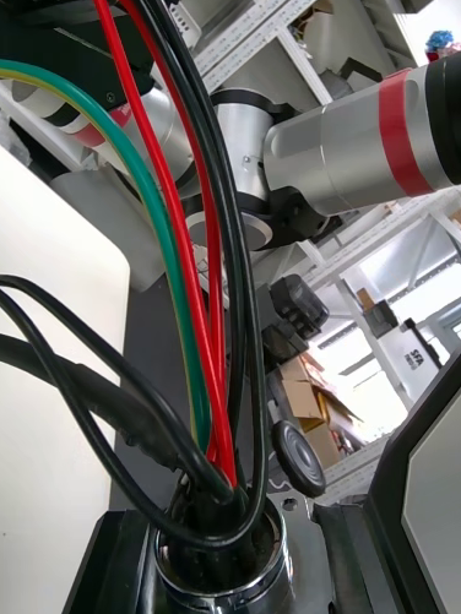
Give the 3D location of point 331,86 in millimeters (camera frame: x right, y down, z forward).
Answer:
(532, -1162, 2499)

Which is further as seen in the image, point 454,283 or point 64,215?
point 454,283

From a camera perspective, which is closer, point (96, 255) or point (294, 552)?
point (294, 552)

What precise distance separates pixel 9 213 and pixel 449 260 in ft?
9.310

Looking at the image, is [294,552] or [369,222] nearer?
[294,552]

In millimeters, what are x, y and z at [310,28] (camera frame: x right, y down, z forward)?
(400, -1388, 2362)

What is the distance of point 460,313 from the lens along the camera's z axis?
2927 mm

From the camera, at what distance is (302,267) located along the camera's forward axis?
321.2cm

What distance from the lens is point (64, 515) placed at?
19.35 inches

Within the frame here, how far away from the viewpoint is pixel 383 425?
9.829 ft

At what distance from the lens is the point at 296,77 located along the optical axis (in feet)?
9.168

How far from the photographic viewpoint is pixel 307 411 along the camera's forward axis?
2468 millimetres

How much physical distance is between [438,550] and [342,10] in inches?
114.73

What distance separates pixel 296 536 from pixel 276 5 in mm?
2527

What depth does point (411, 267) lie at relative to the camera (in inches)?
121.56

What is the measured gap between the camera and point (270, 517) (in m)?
0.101

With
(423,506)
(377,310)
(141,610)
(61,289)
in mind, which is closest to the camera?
(141,610)

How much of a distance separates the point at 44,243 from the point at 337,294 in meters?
2.570

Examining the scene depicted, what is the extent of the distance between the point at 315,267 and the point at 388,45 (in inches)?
52.72

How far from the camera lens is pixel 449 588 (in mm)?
167

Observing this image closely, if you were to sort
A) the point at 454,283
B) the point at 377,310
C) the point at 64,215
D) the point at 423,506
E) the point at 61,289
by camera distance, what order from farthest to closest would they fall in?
the point at 454,283
the point at 377,310
the point at 64,215
the point at 61,289
the point at 423,506

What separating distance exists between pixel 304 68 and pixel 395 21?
0.555m

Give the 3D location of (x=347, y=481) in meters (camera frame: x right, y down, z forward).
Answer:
(0.545, 0.811, 2.216)
